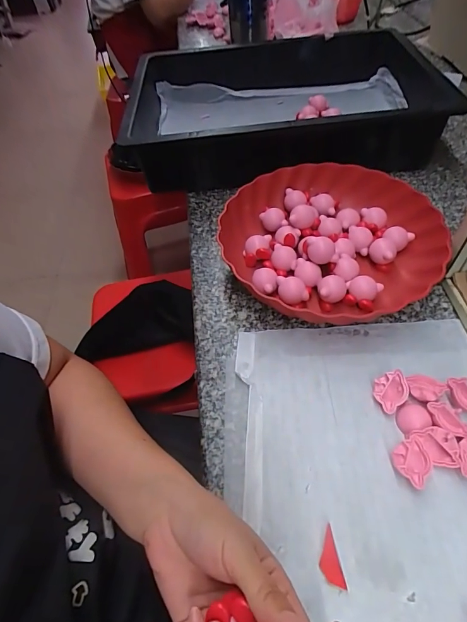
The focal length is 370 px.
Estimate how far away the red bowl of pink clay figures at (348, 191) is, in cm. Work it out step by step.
Edges: (217, 240), (450, 240)
Actual span: about 27.0 cm
Apparent span = 450 - 217 = 233 px
Depth = focal length * actual span / apparent span = 370 * 27.0 / 233 = 42.9 cm
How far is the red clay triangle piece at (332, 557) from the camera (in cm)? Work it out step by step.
Edges: (327, 524), (345, 590)
Actual span: about 4.9 cm
Apparent span = sqrt((345 - 327)^2 + (590 - 524)^2) = 68 px
Depth = focal length * actual span / apparent span = 370 * 4.9 / 68 = 26.7 cm
